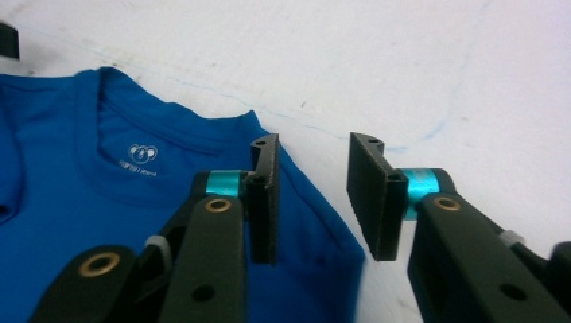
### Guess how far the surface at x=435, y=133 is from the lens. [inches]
Around 5.9 in.

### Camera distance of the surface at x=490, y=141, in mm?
Around 143 mm.

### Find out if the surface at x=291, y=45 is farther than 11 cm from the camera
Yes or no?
Yes.

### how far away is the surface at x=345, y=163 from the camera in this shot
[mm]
Around 149 mm.

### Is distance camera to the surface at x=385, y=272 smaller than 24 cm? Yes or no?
Yes.

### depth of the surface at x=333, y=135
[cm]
Around 15.9 cm.

